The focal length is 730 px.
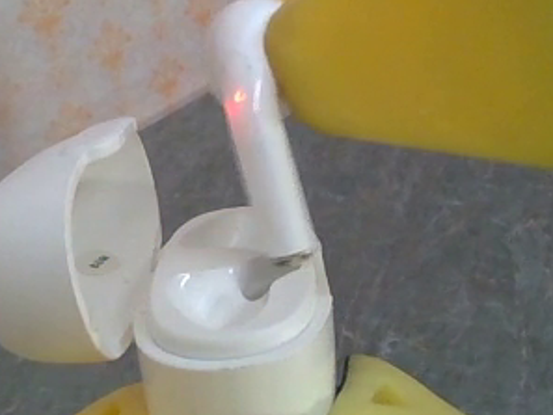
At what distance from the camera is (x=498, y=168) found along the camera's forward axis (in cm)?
71.1

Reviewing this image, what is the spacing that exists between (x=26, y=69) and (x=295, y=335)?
649mm

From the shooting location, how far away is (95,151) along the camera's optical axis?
8.4 cm

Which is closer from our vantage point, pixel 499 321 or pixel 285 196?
pixel 285 196

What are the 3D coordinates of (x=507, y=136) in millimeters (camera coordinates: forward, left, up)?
(78, -24, 8)

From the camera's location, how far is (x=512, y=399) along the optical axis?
0.49 meters

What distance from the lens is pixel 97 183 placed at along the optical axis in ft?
0.30

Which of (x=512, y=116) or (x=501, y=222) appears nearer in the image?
(x=512, y=116)

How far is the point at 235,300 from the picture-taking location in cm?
8.0

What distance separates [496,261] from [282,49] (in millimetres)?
549

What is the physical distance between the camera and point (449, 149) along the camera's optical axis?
8.2 centimetres

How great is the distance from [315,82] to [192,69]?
788 millimetres

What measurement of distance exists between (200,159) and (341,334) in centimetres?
27.3

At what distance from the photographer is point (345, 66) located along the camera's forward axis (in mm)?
81

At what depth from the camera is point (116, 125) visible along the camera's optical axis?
92 millimetres

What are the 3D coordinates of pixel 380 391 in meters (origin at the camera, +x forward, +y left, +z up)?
(0.084, -0.011, -0.020)

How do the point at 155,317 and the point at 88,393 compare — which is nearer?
the point at 155,317
